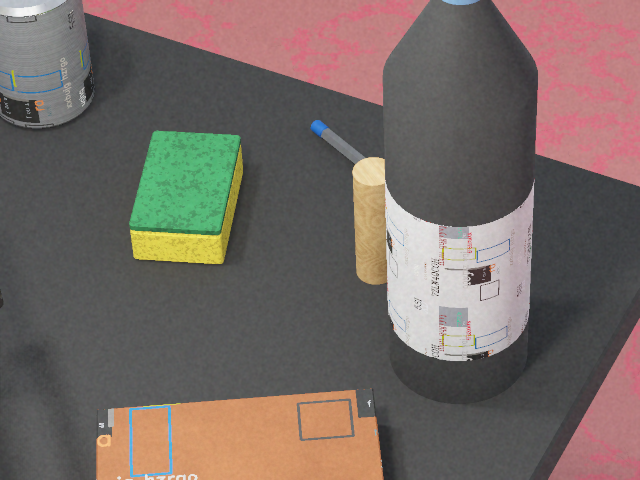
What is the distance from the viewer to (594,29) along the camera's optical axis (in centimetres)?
276.7

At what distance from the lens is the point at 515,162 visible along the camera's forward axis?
128.7cm

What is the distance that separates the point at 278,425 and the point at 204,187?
0.710 ft

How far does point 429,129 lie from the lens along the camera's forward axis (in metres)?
1.26

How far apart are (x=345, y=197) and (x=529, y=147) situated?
0.28 metres

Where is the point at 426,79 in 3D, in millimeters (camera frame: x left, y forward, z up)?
(-59, 1250, 88)

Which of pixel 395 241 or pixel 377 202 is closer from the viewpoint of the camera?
pixel 395 241

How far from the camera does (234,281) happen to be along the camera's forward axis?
149.8 cm

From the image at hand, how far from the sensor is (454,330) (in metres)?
1.37

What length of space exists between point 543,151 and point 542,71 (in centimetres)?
14.1

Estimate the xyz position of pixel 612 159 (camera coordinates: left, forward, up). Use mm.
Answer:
(-336, 2602, 92)

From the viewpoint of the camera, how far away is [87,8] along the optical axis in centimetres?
283.3

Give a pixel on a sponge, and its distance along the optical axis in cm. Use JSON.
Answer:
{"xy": [187, 197], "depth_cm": 150.8}

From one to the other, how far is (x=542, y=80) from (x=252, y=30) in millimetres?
365

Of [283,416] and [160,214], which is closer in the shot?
[283,416]

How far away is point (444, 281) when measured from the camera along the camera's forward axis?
1.34 meters

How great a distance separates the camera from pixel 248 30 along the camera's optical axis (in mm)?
2791

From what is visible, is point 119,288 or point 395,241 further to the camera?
point 119,288
